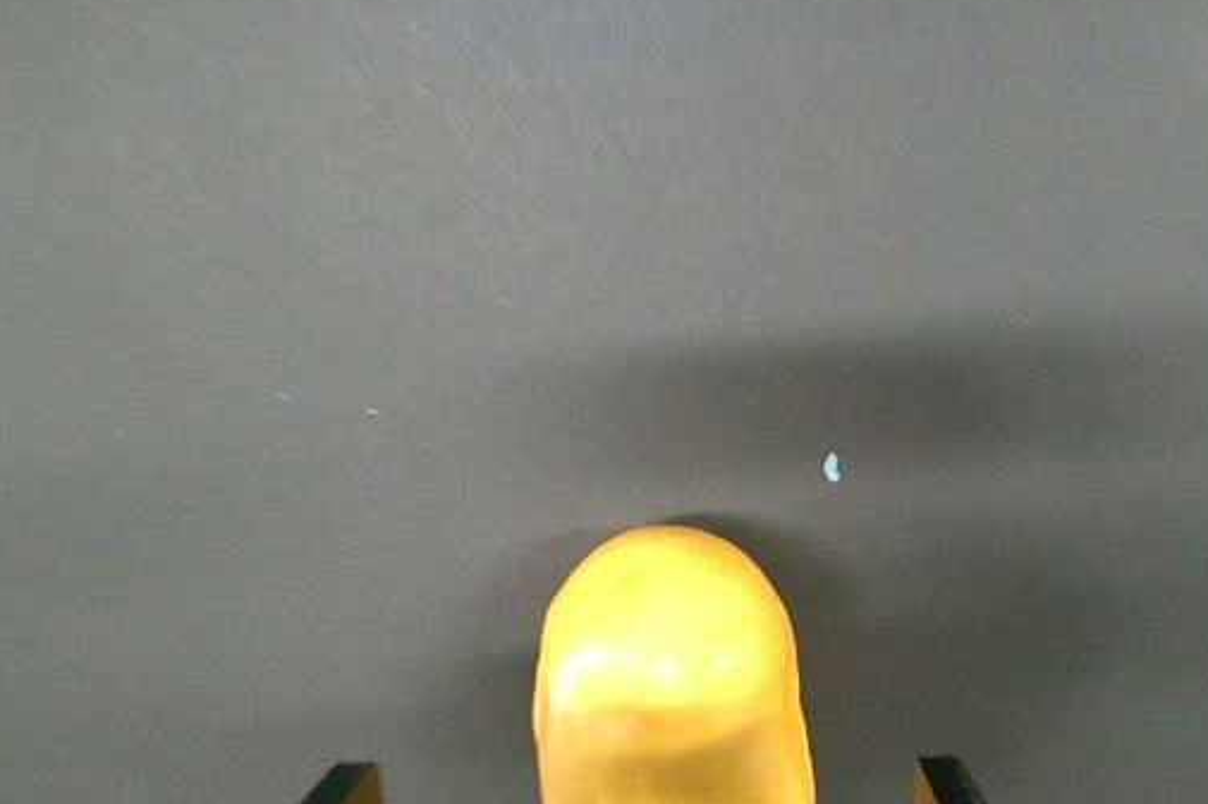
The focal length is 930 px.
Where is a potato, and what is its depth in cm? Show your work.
Pixel: (670, 731)
Opposite edges: (537, 758), (807, 721)
Span in pixels = √((807 − 537)² + (758 − 721)²) = 273 px
Actual span ≈ 5.5 cm
Distance = focal length × actual span / span in pixels = 930 × 5.5 / 273 = 18.7 cm
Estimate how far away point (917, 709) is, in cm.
23.1
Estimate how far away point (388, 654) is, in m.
0.23
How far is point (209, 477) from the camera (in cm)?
21.5
